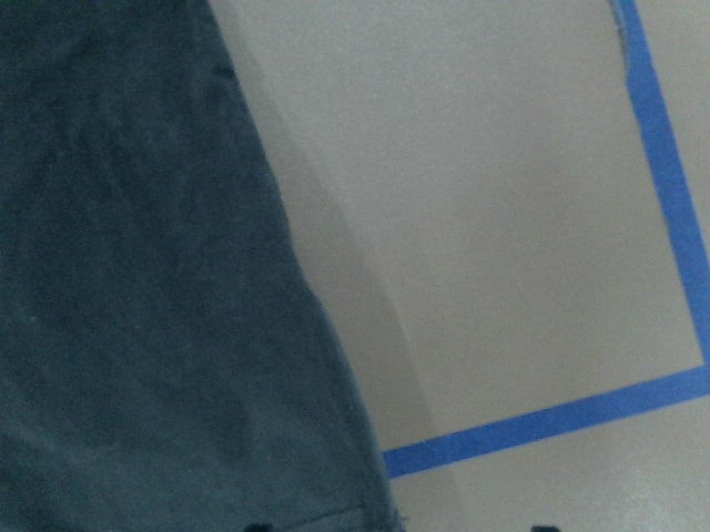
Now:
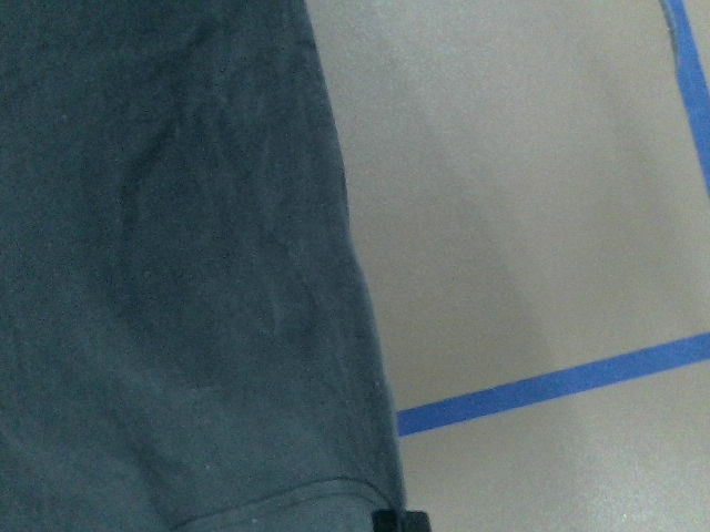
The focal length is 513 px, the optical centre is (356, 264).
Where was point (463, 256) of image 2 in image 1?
[389, 292]
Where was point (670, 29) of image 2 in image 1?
[619, 28]
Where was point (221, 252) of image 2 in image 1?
[116, 293]
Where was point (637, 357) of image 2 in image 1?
[584, 400]
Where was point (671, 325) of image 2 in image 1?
[621, 364]
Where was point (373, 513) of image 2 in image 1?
out of view
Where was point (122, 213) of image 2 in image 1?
[3, 251]
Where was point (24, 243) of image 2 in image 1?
out of view
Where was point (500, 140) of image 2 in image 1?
[429, 159]
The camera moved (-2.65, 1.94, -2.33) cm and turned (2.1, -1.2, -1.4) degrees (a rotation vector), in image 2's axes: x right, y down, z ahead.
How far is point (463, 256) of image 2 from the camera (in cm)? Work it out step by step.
Same point in image 1: (389, 292)
Lens distortion: small
With the camera's turn undone = (389, 292) rotated by (-2.1, 1.2, 1.4) degrees = (399, 312)
Shift in x = 399 − 463 = -64 px
Pixels from centre = 399 − 356 = 43 px
Depth = (focal length × move right − pixels from centre × move ahead) / shift = (513 × (-2.65) − 43 × (-2.33)) / (-64) = (-1359.45 − (-100.19)) / (-64) = -1259.26 / (-64) = 19.7 cm
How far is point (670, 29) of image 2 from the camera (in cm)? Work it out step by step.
Same point in image 1: (619, 28)
Lens distortion: small
With the camera's turn undone = (619, 28) rotated by (-2.1, 1.2, 1.4) degrees = (634, 55)
Shift in x = 634 − 670 = -36 px
Pixels from centre = 634 − 356 = 278 px
Depth = (focal length × move right − pixels from centre × move ahead) / shift = (513 × (-2.65) − 278 × (-2.33)) / (-36) = (-1359.45 − (-647.74)) / (-36) = -711.71 / (-36) = 19.8 cm
